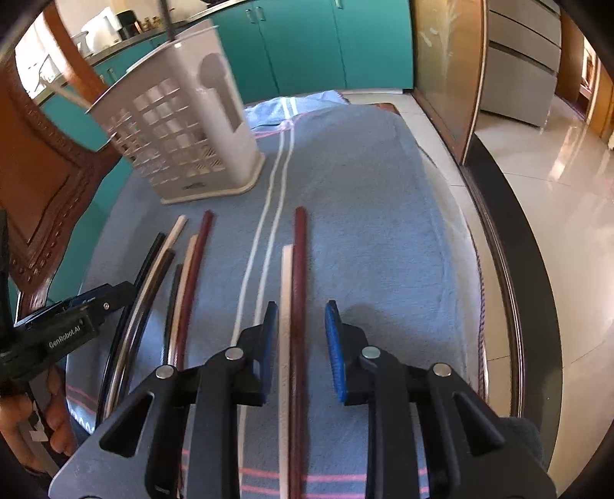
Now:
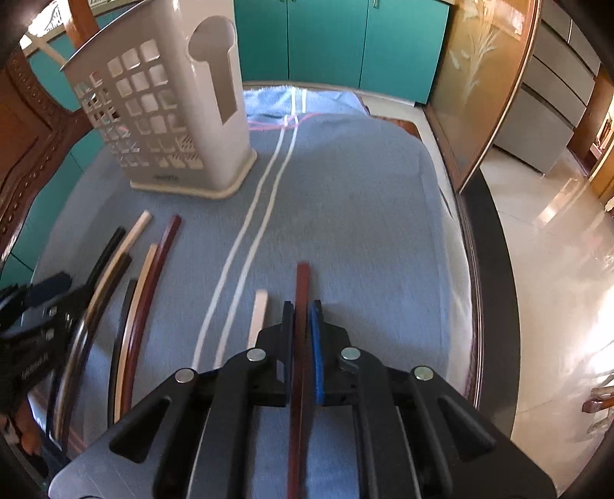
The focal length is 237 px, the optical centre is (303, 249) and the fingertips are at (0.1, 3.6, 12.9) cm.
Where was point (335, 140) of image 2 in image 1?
[325, 128]
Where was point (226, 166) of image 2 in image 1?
[243, 166]
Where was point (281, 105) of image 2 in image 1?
[276, 114]
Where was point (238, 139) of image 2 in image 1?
[248, 143]
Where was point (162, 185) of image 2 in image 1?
[191, 194]
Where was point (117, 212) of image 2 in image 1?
[154, 224]
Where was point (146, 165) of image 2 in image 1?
[175, 179]
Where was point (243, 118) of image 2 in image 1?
[248, 127]
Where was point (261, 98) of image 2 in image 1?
[258, 113]
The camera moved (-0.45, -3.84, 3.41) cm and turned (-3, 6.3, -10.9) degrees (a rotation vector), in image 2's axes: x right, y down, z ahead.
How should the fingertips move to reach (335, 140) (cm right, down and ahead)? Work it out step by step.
Match in image 1: (325, 128)
Lens distortion: too large to triangulate
Estimated depth ≈ 17.6 cm
Right of the camera ≈ 2.6 cm
Down from the camera ≈ -8.8 cm
Offset = (right, down, depth) − fingertips = (2.6, -8.8, 17.6) − (0.1, 3.6, 12.9) = (2.5, -12.4, 4.7) cm
Would closing now pinch that exact spot? no
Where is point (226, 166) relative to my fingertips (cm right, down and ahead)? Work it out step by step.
Match in image 1: (243, 166)
Lens distortion: too large to triangulate
Estimated depth ≈ 16.1 cm
Right of the camera ≈ -5.7 cm
Down from the camera ≈ -6.1 cm
Offset = (right, down, depth) − fingertips = (-5.7, -6.1, 16.1) − (0.1, 3.6, 12.9) = (-5.8, -9.7, 3.2) cm
Would closing now pinch that exact spot? no
